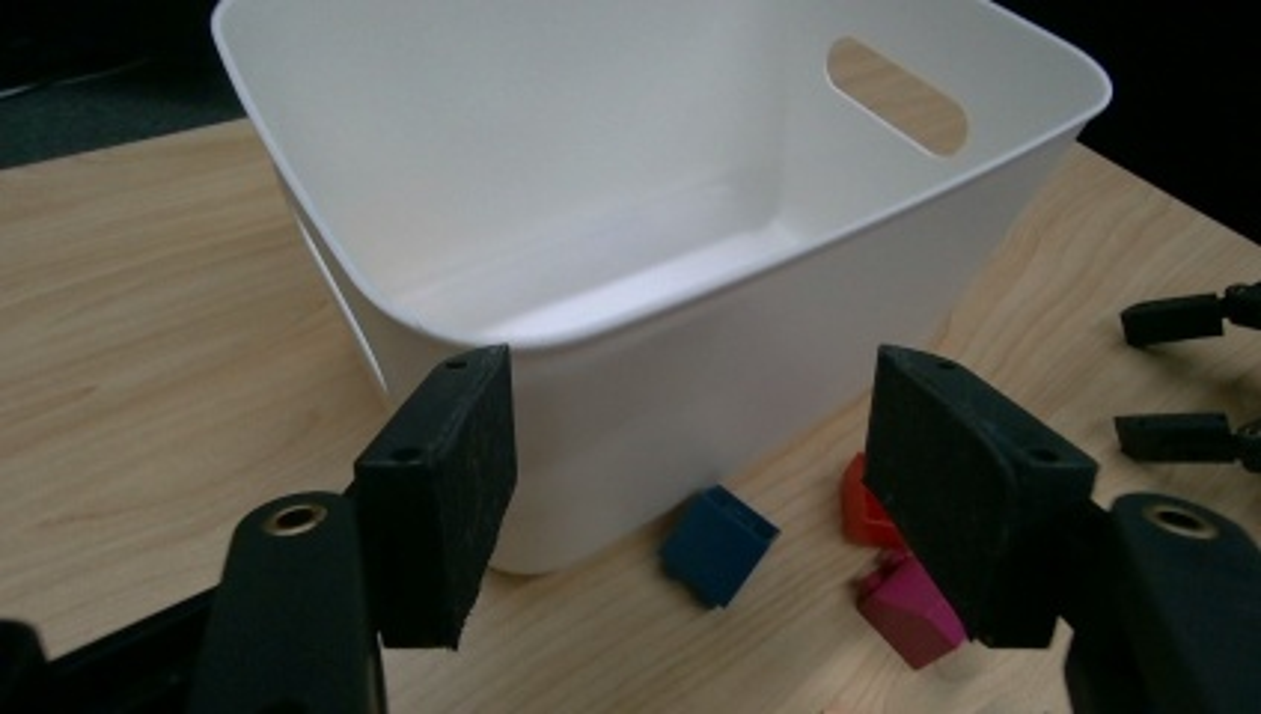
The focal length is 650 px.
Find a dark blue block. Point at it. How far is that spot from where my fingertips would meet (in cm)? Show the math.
Where the fingertips would meet: pixel (686, 401), depth: about 11.4 cm
Dark blue block: pixel (718, 545), depth: about 23.2 cm
Ahead = object depth - fingertip depth = 23.2 - 11.4 = 11.8 cm
Right of the fingertips: about 2.2 cm
Down from the fingertips: about 6.0 cm
Straight-line distance = sqrt(ahead^2 + right^2 + down^2) = sqrt(11.8^2 + 2.2^2 + 6.0^2) = 13.4 cm
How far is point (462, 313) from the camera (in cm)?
31.0
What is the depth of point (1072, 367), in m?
0.338
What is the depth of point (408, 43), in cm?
24.1
